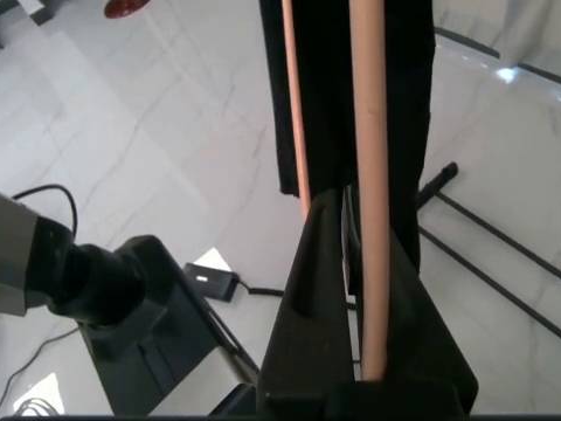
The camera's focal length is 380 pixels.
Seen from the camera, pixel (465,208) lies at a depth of 1.200 m.
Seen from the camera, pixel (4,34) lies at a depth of 3.225 m.
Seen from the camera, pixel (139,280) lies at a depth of 0.482 m.
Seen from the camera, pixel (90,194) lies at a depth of 1.795 m.
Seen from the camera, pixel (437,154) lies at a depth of 1.344 m.
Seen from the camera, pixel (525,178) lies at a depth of 1.187 m.
